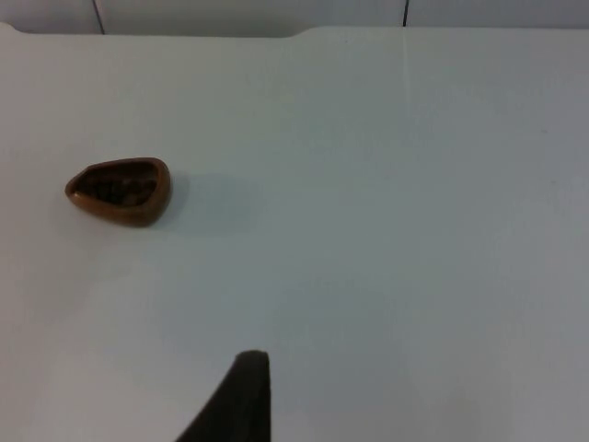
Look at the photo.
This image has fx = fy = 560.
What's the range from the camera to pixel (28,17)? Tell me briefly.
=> Roughly 0.746m from the viewpoint.
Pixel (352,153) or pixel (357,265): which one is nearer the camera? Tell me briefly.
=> Going with pixel (357,265).
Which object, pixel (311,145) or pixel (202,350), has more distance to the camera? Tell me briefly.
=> Pixel (311,145).
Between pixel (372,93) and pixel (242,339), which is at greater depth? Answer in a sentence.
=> Pixel (372,93) is the more distant one.
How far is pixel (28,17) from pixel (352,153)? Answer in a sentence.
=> My estimate is 0.490m.
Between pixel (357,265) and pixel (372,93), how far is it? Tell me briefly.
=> Close to 0.246m.
